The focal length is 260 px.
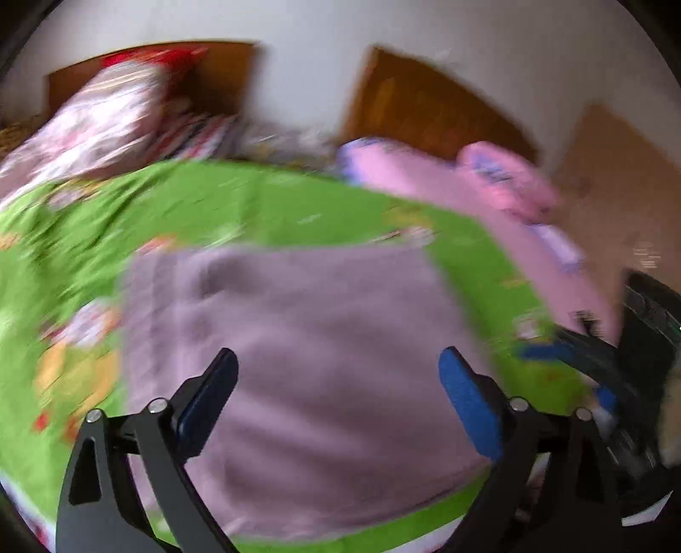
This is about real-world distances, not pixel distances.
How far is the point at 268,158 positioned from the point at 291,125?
17.73 inches

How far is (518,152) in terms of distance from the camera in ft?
5.201

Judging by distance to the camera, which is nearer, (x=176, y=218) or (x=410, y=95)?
(x=176, y=218)

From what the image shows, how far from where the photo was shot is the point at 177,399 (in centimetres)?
6.6

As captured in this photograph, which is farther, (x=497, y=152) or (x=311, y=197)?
(x=497, y=152)

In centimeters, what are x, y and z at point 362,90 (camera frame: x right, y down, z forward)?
(13.2, -105.0, 116.9)

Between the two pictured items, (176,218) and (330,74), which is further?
(330,74)

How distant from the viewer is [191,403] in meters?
0.066

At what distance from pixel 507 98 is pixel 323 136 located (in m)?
1.491

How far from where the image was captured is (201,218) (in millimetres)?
301

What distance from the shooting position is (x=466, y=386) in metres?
0.081

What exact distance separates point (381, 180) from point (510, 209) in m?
0.817

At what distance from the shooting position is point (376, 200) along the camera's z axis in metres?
0.491

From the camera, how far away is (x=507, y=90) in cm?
127.9

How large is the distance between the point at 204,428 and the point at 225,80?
1558 mm

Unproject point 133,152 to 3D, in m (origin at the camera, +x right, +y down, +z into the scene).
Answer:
(-0.677, -0.429, 0.594)

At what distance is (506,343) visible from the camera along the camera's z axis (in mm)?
318
